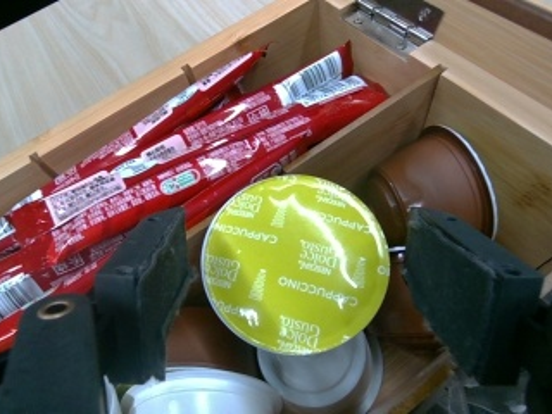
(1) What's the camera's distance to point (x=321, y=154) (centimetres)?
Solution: about 12.7 centimetres
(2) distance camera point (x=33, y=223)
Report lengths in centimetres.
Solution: about 11.8 centimetres
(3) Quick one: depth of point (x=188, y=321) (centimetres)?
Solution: about 12.6 centimetres
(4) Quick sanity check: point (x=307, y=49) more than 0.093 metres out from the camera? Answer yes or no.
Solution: yes
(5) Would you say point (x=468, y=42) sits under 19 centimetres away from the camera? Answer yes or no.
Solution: yes
